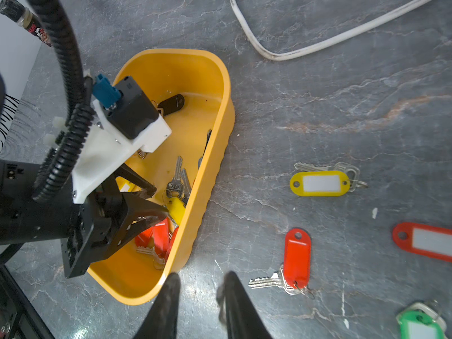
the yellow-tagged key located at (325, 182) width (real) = 0.9 inches
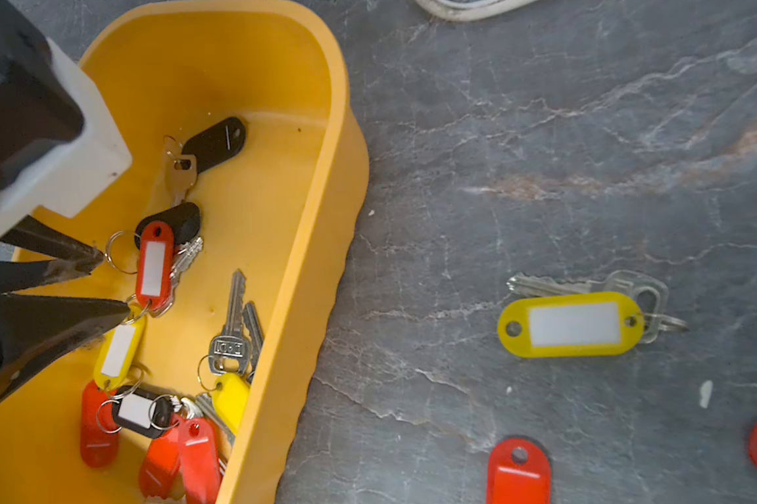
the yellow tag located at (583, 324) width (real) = 0.9 inches
